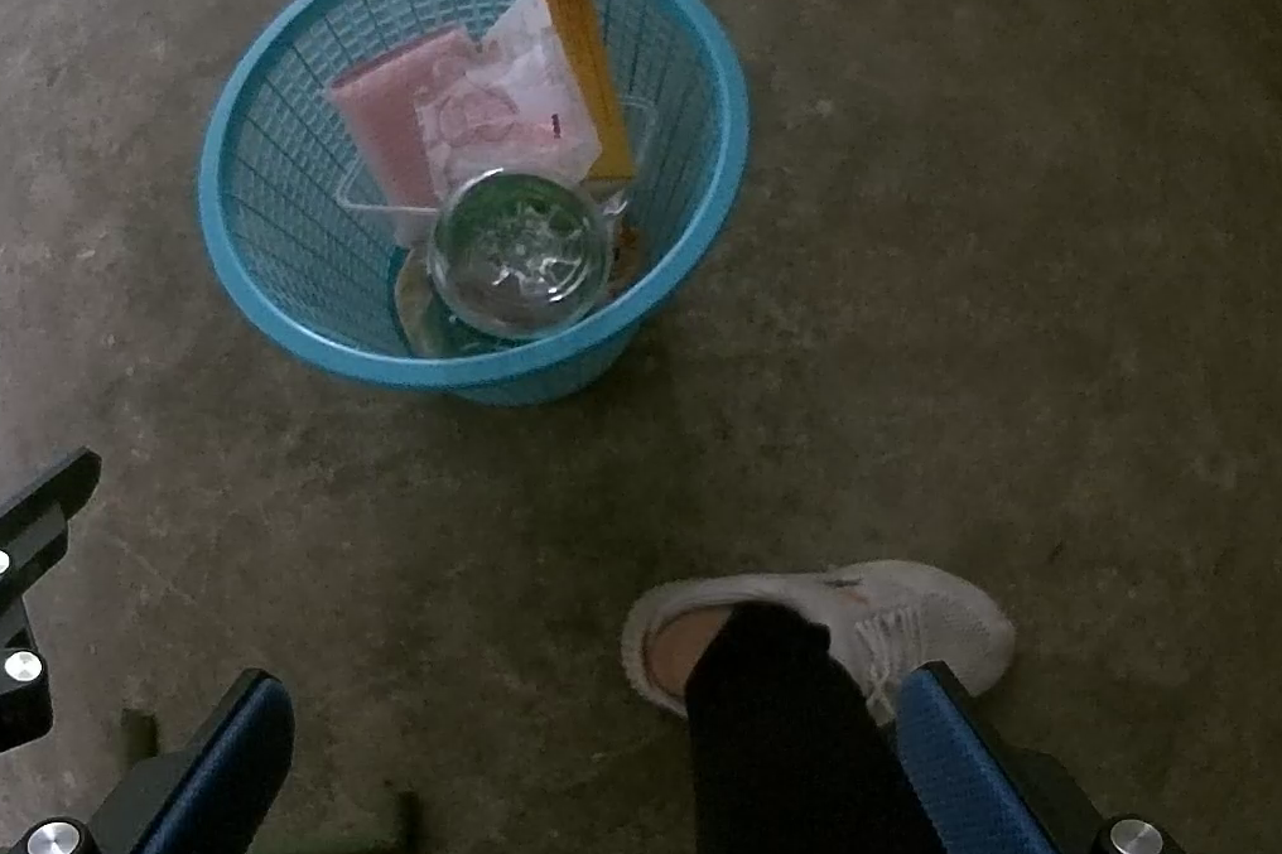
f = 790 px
If the photo were rotated 90 degrees clockwise, which would be further right: the green plastic bottle near (521,259) or the pink pack? the pink pack
Cropping in from just one edge, from which edge, top or bottom, would the green plastic bottle near (521,259) survive longer than the pink pack? top
Where should a text box go to avoid covering the pink pack, left or right? right
If something struck the pink pack on its right as seen in the photo, would the pink pack move toward the edge or the middle of the frame? the edge
